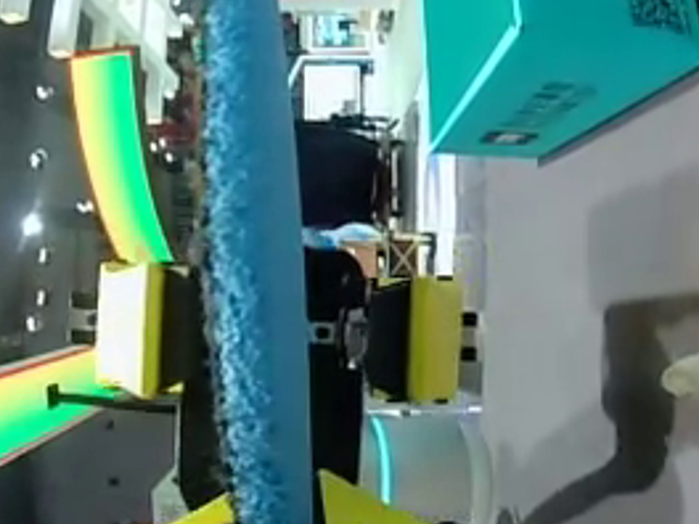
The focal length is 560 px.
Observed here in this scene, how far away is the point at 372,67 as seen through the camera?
766.6 cm

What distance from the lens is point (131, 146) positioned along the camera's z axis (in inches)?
281.30

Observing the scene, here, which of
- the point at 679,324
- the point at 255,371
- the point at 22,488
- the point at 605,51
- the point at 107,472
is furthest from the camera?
the point at 107,472

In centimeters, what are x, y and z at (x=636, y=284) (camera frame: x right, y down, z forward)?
(23.7, 1.7, 41.9)

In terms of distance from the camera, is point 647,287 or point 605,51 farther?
point 647,287

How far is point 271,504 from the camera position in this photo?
0.066 m

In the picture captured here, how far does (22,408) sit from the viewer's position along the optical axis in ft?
19.817

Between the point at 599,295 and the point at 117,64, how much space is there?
24.968ft

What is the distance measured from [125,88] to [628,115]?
7547mm

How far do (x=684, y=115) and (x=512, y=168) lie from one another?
44.1cm

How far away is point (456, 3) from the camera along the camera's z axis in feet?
2.155

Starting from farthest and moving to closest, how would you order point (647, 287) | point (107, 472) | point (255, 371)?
1. point (107, 472)
2. point (647, 287)
3. point (255, 371)

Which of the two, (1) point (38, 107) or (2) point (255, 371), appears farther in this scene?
(1) point (38, 107)

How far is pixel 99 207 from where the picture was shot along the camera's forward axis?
7.362m

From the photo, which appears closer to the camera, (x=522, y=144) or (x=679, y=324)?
(x=679, y=324)

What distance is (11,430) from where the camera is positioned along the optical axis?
583.0cm

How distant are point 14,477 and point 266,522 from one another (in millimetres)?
8010

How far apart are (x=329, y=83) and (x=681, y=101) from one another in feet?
25.477

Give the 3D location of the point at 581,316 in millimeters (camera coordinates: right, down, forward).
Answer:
(236, 53, 534)

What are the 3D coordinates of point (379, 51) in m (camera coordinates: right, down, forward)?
(0.471, -2.988, 7.607)

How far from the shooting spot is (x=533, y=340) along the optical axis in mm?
680

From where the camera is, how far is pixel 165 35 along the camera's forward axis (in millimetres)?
7922

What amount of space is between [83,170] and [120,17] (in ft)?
8.143
